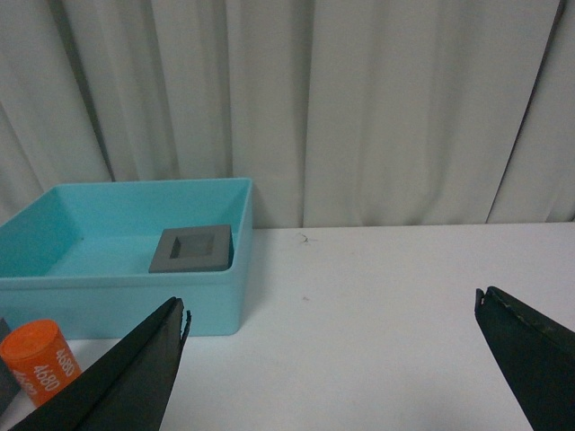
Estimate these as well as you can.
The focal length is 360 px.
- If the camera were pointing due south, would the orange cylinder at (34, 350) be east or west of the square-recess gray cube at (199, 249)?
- east
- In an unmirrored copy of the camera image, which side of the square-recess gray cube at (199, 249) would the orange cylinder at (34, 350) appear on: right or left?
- left
